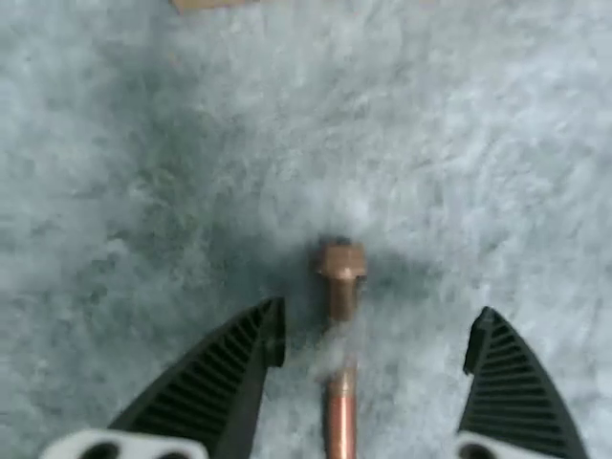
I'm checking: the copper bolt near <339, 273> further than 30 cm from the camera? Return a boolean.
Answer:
false
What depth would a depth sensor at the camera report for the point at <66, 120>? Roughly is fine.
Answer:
approx. 17 cm
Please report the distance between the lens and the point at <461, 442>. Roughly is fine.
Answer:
approx. 8 cm
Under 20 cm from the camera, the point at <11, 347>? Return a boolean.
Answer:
true
